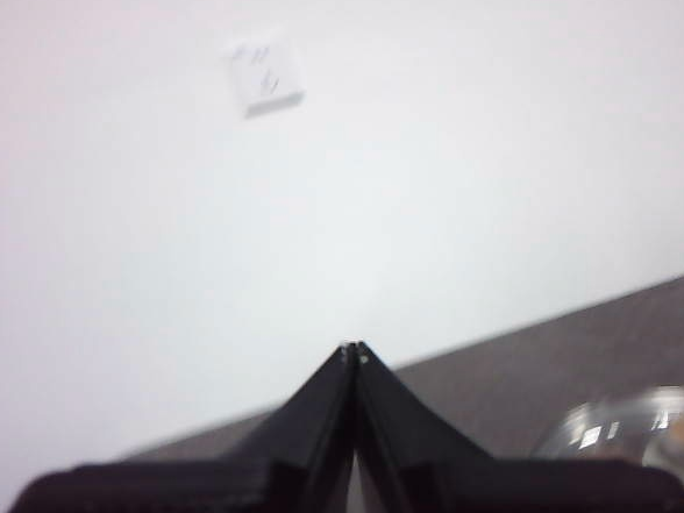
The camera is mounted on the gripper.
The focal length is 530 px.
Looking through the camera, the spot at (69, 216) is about 29.6 in away.
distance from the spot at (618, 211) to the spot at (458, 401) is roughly 17.4 in
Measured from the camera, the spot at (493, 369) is 31.1 in away.
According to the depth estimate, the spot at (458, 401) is 28.8 in from the camera.
